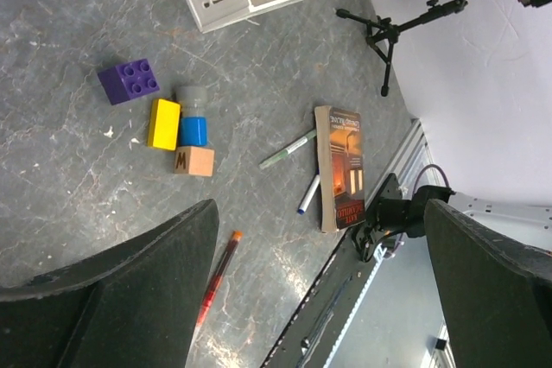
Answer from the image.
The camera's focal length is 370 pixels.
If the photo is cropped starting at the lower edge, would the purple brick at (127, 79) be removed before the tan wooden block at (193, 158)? no
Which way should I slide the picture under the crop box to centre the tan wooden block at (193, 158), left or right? right
